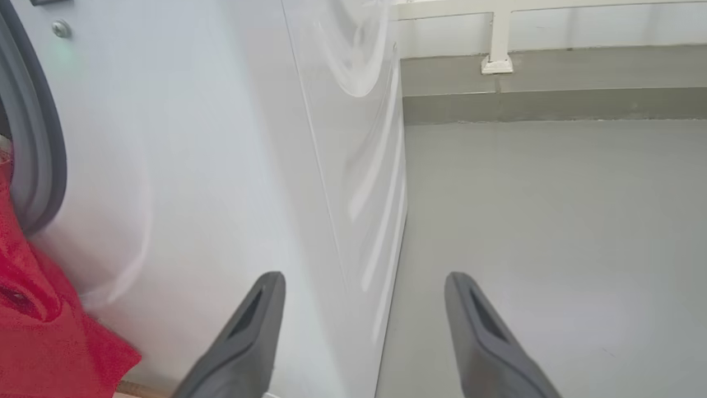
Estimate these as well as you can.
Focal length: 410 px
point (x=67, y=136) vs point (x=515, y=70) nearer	point (x=67, y=136)
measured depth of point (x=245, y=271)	267 millimeters
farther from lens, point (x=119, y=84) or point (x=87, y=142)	point (x=87, y=142)
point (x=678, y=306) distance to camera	552 millimeters
